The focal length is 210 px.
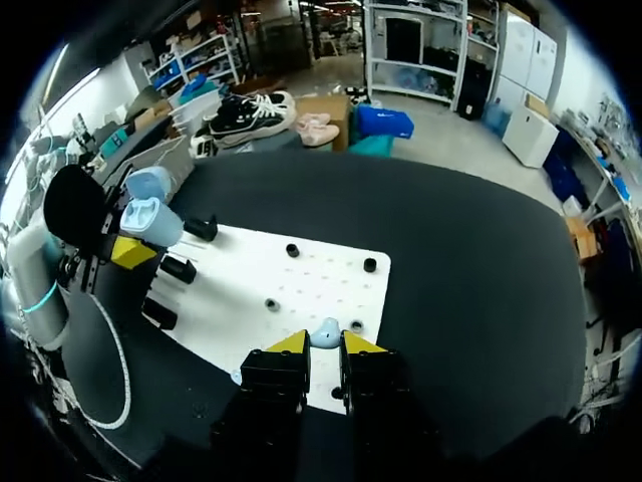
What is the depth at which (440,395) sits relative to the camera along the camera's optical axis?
14.0 centimetres

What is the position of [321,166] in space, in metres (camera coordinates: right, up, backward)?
(-0.006, 0.132, -0.307)

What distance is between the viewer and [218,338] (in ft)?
0.602

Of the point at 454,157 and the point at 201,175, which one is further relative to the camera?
the point at 454,157

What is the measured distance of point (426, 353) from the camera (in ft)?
0.536

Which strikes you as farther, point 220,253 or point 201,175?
point 201,175

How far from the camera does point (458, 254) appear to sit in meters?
0.208

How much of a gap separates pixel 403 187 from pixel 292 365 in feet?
0.863

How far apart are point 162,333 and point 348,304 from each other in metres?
0.237

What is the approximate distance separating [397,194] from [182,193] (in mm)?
382

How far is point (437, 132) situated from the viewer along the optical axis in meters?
1.670

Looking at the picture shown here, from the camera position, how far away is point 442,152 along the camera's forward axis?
1489mm

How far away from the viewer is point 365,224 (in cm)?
24.2

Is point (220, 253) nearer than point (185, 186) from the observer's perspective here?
Yes

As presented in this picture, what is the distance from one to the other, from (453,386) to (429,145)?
6.384 ft

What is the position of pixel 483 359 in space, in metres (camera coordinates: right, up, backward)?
(0.158, -0.108, -0.148)

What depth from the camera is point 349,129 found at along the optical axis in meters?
1.122
